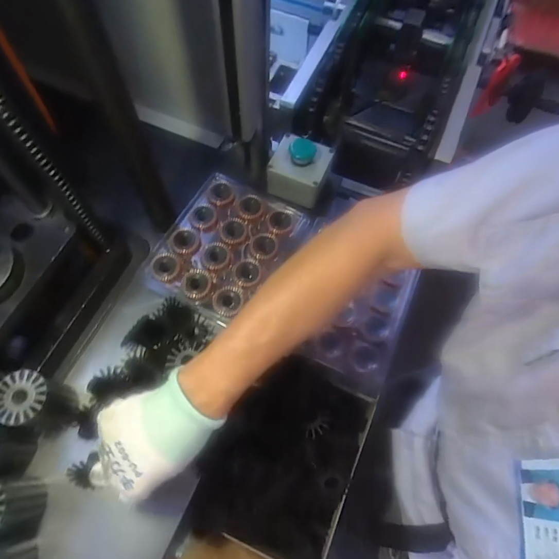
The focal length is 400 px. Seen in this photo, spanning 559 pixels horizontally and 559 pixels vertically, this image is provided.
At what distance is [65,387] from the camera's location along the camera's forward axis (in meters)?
0.477

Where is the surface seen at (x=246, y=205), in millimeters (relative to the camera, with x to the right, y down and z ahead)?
(-44, -100, 538)

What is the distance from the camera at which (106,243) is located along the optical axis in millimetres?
522

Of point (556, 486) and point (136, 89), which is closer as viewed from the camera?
point (556, 486)

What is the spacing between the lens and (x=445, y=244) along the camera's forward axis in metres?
0.294

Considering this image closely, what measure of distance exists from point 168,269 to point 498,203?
1.227 ft

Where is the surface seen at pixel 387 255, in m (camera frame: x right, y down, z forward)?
(0.088, -0.020, 0.327)

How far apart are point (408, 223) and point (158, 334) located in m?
0.346

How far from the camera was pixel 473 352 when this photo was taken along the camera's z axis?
332 mm

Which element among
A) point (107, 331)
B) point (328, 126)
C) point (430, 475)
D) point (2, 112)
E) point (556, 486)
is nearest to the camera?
point (556, 486)

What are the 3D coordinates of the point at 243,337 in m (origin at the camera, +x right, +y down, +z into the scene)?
(-0.031, 0.050, 0.342)

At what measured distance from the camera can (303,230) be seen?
1.800 feet

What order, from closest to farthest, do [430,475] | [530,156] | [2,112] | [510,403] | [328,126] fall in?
[530,156] < [510,403] < [2,112] < [430,475] < [328,126]

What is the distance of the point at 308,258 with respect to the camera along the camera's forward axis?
1.107ft

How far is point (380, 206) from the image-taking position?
0.335 meters

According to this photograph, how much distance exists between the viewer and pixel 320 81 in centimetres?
66.3

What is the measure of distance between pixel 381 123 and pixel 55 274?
2.456 feet

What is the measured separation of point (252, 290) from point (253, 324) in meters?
0.170

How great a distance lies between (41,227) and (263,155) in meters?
0.332

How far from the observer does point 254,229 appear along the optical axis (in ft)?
1.811

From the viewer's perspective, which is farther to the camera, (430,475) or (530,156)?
(430,475)

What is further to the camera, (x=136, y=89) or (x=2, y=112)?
(x=136, y=89)

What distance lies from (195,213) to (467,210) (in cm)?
35.8
